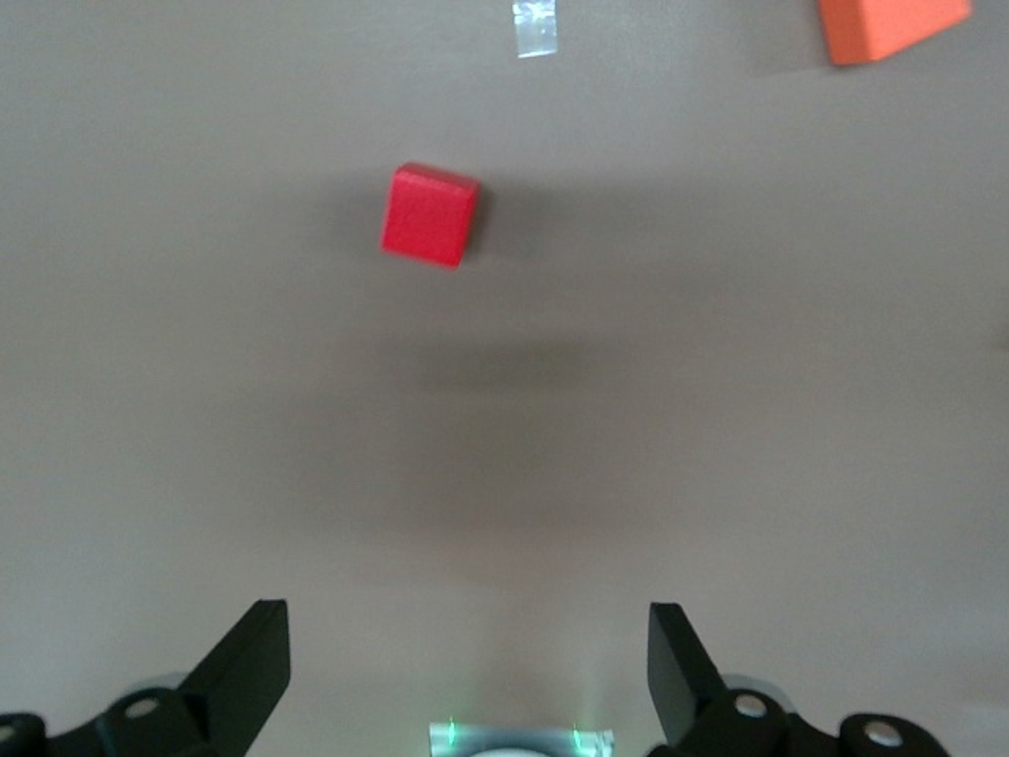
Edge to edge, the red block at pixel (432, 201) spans 5.1 cm.
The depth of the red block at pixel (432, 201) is 36.8 cm.
